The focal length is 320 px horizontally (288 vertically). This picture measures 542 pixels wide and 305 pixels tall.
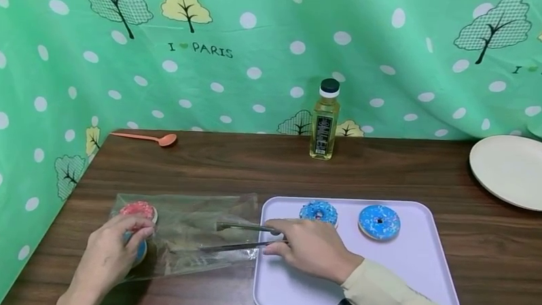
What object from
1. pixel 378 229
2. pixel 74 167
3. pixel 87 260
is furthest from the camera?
pixel 74 167

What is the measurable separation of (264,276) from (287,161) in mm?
268

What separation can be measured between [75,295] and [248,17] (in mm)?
486

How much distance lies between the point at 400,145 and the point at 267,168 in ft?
0.996

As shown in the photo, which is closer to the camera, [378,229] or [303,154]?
[378,229]

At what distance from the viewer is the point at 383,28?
442 mm

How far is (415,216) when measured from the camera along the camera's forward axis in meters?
0.554

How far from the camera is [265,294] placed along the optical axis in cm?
48.3

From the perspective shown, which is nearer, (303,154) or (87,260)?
(87,260)

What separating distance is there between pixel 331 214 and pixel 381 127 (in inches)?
10.35

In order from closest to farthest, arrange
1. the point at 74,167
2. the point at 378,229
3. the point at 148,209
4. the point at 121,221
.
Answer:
the point at 121,221
the point at 378,229
the point at 148,209
the point at 74,167

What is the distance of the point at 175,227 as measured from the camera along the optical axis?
58.2cm

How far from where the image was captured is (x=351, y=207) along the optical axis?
0.554 meters

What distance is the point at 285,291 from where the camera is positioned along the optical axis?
485 mm

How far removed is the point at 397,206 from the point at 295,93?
0.994ft

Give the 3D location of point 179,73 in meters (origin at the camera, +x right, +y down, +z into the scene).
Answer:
(-0.174, -0.167, 0.608)

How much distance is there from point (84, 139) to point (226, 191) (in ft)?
1.074

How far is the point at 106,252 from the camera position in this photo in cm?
41.8

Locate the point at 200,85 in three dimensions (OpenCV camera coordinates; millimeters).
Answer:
(-139, -146, 629)

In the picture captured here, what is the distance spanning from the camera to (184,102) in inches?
26.53

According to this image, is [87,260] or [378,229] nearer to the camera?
[87,260]

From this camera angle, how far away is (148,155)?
0.713 meters

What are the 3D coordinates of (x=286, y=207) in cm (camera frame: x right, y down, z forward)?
(2.8, 11.0, 57.1)
